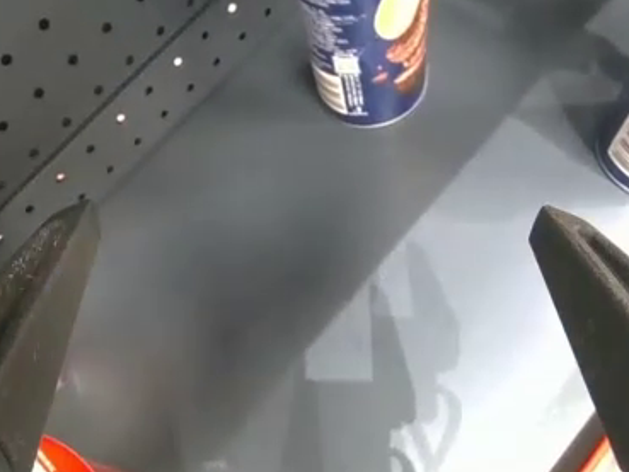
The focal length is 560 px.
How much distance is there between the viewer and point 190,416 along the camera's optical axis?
28.0cm

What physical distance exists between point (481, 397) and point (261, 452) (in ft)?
0.350

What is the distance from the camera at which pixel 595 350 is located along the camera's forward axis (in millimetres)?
107

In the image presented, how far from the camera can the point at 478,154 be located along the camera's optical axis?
323 mm

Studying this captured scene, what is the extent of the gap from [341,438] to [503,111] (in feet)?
0.663

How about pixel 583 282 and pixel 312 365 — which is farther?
pixel 312 365

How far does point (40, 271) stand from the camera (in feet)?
0.327

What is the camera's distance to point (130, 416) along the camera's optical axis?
284 mm

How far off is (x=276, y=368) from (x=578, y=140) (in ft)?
0.666

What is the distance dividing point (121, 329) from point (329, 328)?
0.380ft

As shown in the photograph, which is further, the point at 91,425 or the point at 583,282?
the point at 91,425

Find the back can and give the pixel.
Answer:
(360, 26)

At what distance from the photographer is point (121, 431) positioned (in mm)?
281

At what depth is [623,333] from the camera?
0.099 m

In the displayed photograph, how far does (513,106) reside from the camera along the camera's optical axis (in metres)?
0.333

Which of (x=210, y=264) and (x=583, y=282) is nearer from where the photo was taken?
(x=583, y=282)

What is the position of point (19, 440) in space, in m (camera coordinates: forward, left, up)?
(0.084, 0.046, -0.032)

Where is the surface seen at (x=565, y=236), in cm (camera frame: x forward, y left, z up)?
(11.8, -5.0, 0.0)
